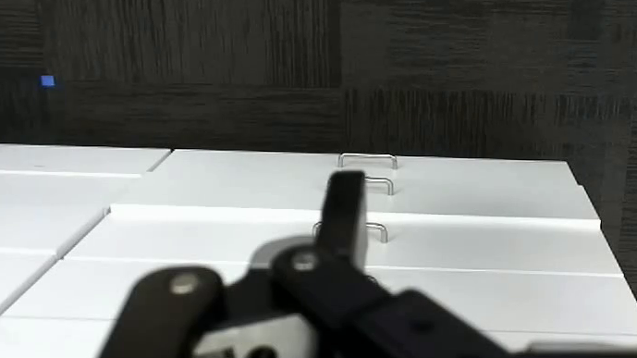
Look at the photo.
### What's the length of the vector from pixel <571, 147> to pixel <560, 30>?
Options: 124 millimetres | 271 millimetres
271 millimetres

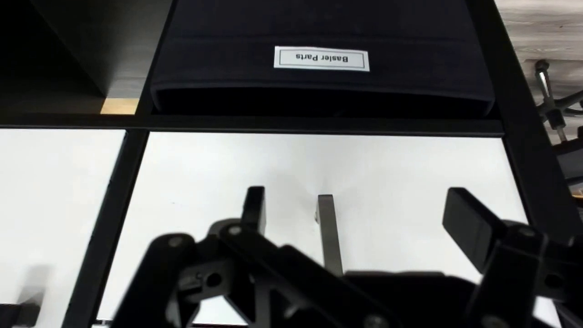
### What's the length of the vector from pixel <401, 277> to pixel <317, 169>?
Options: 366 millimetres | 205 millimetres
205 millimetres

